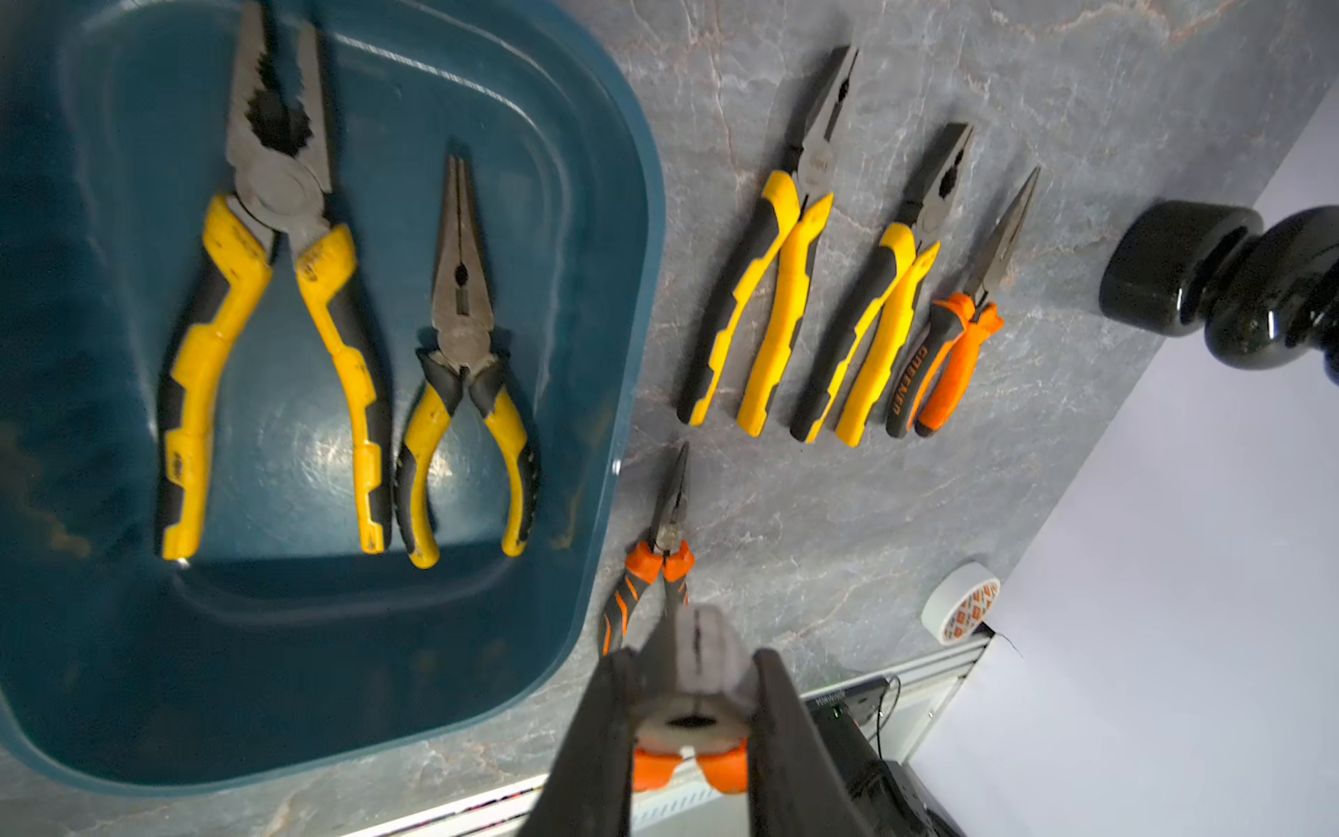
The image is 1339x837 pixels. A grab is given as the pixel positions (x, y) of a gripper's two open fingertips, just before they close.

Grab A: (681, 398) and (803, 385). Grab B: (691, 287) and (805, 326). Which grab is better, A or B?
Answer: B

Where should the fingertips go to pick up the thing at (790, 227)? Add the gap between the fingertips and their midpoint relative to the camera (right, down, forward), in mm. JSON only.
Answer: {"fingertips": [[711, 243], [815, 276]], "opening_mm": 67, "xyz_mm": [45, -71, 234]}

